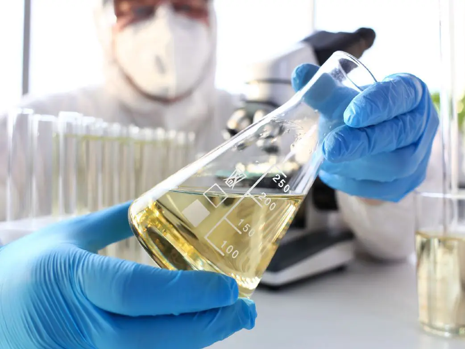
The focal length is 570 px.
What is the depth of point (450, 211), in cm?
37.2
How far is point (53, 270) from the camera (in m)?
0.293
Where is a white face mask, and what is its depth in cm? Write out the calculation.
Location: (164, 52)
Edge pixels: (115, 55), (211, 51)
Apparent size = √((211 − 115)² + (55 − 51)²) = 96 px
Physical size ≈ 12.0 cm
Depth = focal length × physical size / apparent size = 570 × 12.0 / 96 = 71.2 cm
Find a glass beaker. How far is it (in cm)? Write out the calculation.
Location: (244, 186)
Edge pixels: (165, 267), (363, 66)
Apparent size = √((363 − 165)² + (267 − 66)²) = 282 px
Physical size ≈ 14.3 cm
Depth = focal length × physical size / apparent size = 570 × 14.3 / 282 = 28.9 cm
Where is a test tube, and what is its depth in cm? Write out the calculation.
Location: (18, 164)
Edge pixels: (18, 218), (20, 108)
Apparent size = √((20 − 18)² + (218 − 108)²) = 110 px
Physical size ≈ 9.2 cm
Depth = focal length × physical size / apparent size = 570 × 9.2 / 110 = 47.7 cm
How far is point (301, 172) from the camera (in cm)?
30.4
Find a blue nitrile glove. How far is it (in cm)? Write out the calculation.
Location: (372, 133)
Edge pixels: (298, 66), (424, 179)
Apparent size = √((424 − 298)² + (179 − 66)²) = 169 px
Physical size ≈ 10.8 cm
Depth = focal length × physical size / apparent size = 570 × 10.8 / 169 = 36.4 cm
